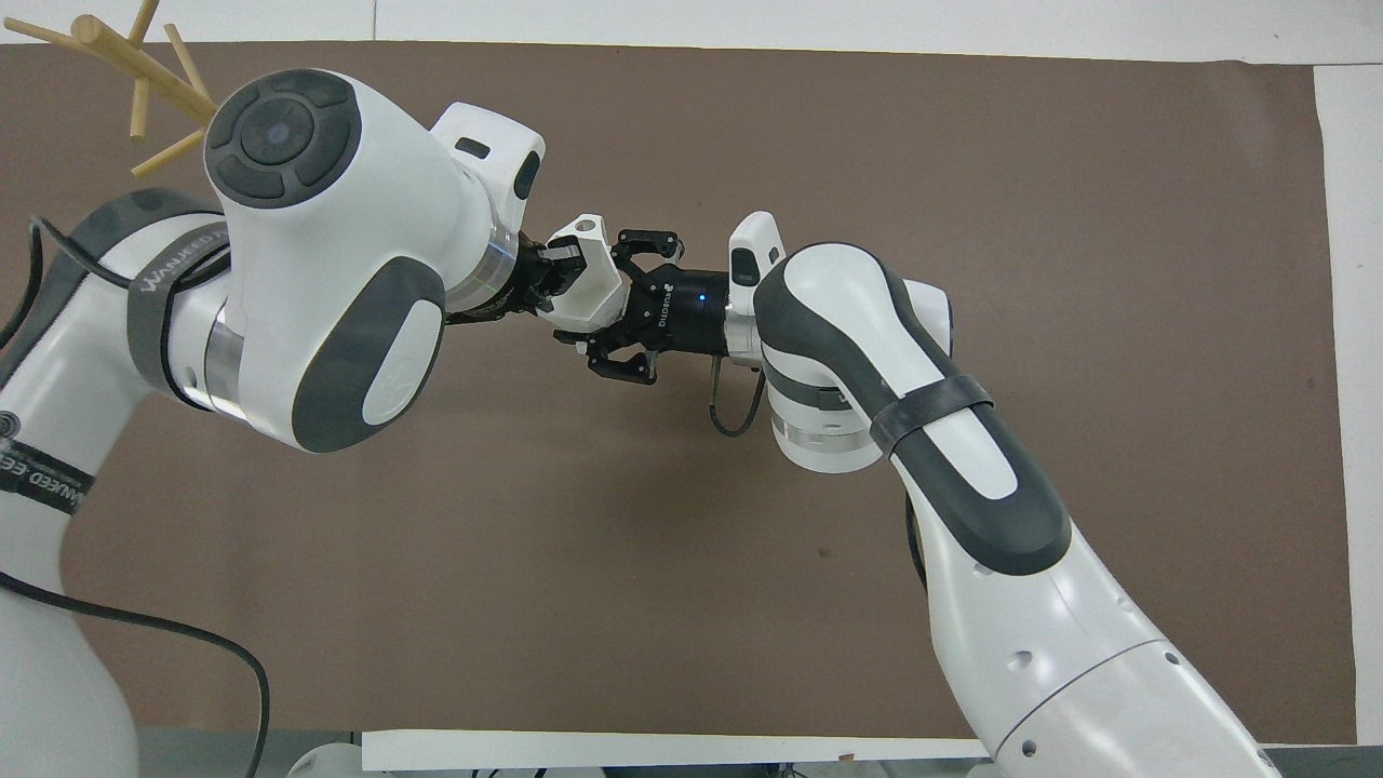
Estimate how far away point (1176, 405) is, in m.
0.848
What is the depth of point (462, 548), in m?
0.839
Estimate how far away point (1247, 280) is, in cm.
86.9
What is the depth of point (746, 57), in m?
0.885
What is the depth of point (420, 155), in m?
0.351
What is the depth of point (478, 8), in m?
0.893
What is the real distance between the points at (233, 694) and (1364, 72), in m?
1.498
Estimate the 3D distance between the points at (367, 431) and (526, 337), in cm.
48.6
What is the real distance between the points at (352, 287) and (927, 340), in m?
0.317
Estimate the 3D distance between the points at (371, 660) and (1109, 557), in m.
0.839
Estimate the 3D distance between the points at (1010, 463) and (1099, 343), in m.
0.561
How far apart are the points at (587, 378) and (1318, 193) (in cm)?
89.5
